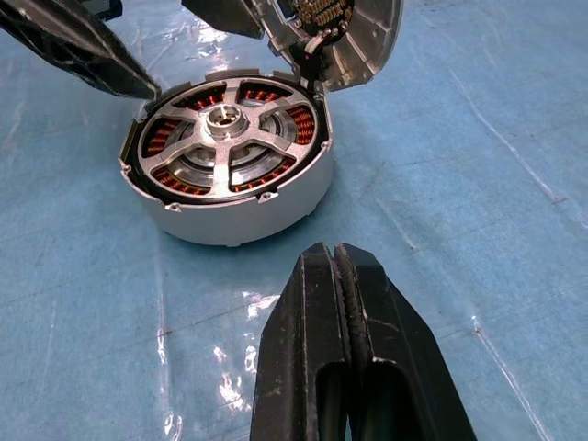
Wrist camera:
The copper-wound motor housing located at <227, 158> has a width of 0.09 m.
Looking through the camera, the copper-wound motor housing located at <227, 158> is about 0.15 m away.
